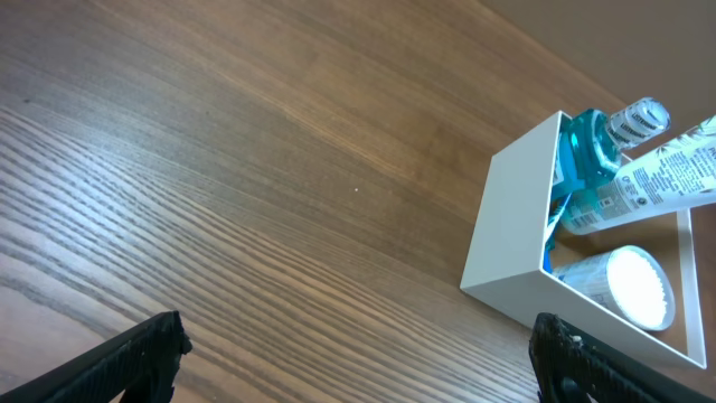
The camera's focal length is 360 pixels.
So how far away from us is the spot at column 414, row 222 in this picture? 38 centimeters
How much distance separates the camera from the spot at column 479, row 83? 50 centimeters
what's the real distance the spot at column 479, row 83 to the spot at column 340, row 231 31 centimeters
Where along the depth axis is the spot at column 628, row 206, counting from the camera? 35 centimeters
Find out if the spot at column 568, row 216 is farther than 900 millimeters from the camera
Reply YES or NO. NO
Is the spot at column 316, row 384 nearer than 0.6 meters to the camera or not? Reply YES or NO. YES
